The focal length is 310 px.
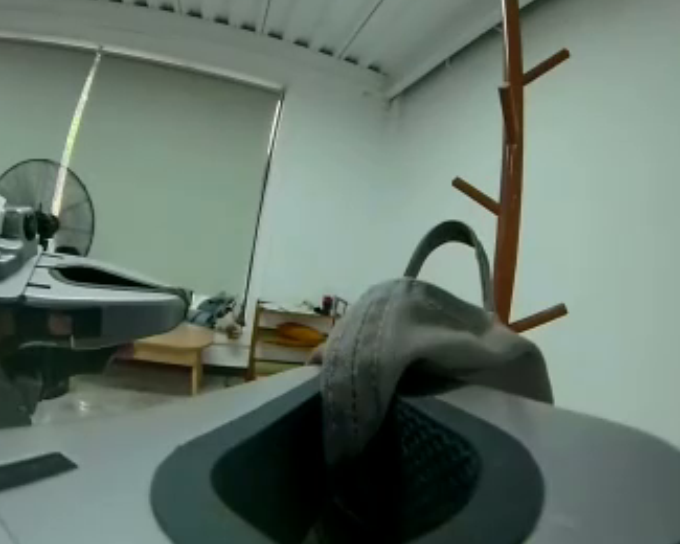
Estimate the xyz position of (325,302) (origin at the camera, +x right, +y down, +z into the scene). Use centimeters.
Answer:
(-11.1, 23.2, 243.7)

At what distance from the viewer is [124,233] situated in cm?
227.3

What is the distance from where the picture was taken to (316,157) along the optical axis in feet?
8.54

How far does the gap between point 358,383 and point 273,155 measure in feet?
8.73

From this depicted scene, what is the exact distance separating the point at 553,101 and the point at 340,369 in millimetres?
1725

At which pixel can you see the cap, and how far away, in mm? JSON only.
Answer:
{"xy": [409, 346], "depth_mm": 91}

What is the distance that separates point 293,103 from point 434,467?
286.1 centimetres

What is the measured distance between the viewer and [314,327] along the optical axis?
2.58m

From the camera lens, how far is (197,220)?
8.052 ft

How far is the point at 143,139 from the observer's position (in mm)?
2205

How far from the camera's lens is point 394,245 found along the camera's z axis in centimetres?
246.8

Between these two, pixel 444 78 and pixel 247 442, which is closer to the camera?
pixel 247 442

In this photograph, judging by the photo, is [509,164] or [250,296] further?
[250,296]

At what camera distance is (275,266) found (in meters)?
2.62

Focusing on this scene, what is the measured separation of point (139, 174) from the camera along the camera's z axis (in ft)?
7.35

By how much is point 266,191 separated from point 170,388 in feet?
5.35

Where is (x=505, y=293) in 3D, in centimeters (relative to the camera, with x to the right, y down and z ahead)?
(22.6, 3.7, 40.9)
